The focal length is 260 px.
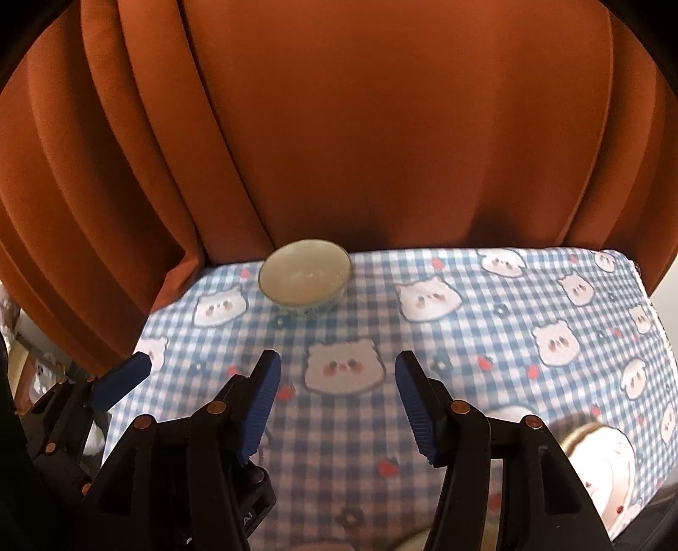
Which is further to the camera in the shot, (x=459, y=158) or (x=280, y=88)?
(x=459, y=158)

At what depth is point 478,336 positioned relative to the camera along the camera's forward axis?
0.33 metres

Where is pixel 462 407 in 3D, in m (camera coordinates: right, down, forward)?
(0.044, 0.040, 0.077)

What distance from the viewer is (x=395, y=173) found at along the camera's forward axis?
0.34 meters

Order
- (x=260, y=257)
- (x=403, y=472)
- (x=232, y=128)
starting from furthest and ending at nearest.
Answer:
(x=260, y=257) → (x=232, y=128) → (x=403, y=472)

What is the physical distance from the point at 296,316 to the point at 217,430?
0.32 meters

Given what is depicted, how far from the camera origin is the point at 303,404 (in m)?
0.29

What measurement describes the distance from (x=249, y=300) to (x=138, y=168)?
278mm

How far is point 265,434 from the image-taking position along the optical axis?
27.0cm

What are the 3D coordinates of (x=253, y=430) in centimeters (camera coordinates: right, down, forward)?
(-2.8, 4.7, 7.5)

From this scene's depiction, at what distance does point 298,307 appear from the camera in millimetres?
311

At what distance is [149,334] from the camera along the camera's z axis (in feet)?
1.25

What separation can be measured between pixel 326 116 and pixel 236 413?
32.6 cm

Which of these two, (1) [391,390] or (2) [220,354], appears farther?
(2) [220,354]

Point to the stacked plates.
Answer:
(602, 462)

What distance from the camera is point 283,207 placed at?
1.269ft

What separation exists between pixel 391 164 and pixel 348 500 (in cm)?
42.2

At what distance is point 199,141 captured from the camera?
26.6 centimetres
